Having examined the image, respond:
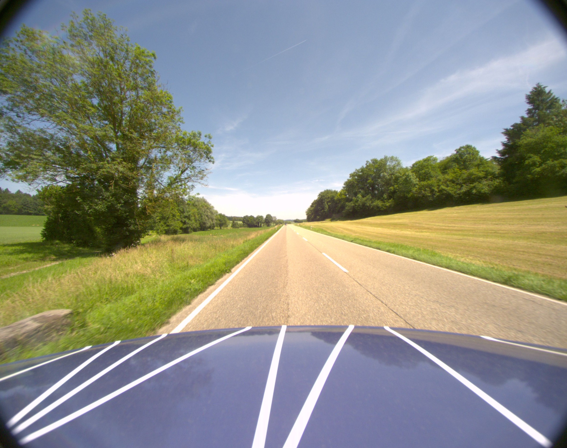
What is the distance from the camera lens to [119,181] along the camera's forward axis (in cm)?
1839

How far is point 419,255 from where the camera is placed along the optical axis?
33.1 ft

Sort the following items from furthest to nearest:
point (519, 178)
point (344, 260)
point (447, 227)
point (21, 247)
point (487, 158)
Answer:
1. point (487, 158)
2. point (519, 178)
3. point (447, 227)
4. point (21, 247)
5. point (344, 260)

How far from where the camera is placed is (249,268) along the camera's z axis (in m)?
7.72

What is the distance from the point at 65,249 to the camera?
2163 cm

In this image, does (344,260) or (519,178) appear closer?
(344,260)

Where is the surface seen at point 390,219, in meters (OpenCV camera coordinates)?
(25.58, -1.55, 48.06)

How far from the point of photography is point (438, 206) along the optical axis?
5948cm

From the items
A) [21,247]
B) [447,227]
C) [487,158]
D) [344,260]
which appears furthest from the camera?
[487,158]

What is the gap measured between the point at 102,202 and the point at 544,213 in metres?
47.4

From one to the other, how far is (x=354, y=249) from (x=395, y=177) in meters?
76.8

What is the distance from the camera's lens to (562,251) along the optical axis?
1150 centimetres

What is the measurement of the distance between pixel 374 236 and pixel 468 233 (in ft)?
30.9

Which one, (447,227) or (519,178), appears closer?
(447,227)

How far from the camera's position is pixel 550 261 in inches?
391

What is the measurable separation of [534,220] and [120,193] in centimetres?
4130

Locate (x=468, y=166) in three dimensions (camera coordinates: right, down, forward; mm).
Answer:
(62769, -20353, 67953)

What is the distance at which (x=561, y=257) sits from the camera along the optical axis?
1036 centimetres

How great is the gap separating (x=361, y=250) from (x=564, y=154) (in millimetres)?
56405

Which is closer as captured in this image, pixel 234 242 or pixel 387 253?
pixel 387 253

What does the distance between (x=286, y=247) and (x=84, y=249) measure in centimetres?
2572

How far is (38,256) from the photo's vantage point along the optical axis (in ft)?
55.6

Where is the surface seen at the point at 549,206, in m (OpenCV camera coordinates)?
(39.10, -2.95, 29.42)
